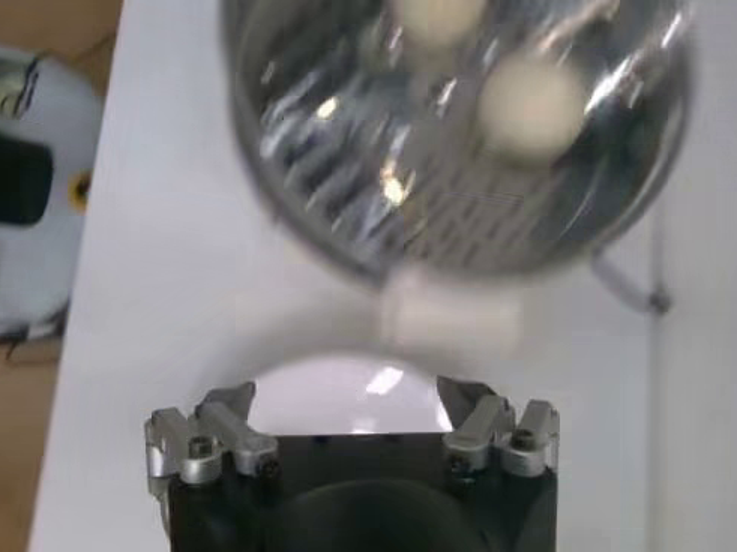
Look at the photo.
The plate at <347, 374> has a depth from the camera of 46.9 centimetres.
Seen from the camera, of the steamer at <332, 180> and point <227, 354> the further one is point <227, 354>.
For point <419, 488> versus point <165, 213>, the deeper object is point <165, 213>.
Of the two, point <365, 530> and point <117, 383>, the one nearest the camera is point <365, 530>.
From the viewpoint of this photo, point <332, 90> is 36.0 centimetres away.
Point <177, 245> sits 47.1 centimetres from the camera.
